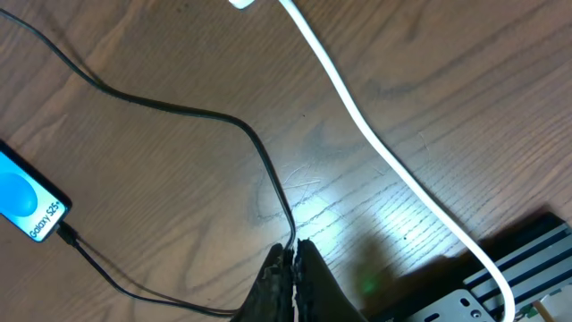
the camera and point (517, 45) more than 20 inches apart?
nope
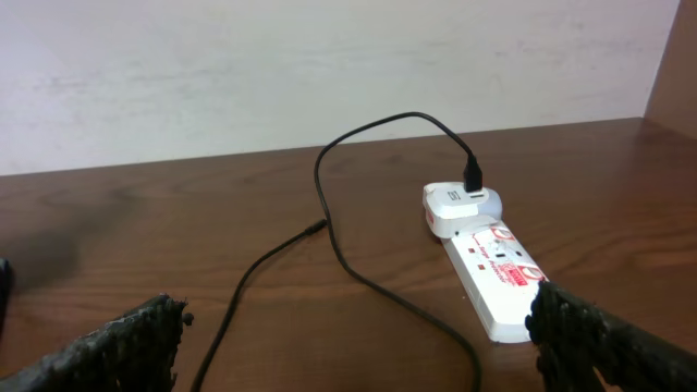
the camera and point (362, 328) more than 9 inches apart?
yep
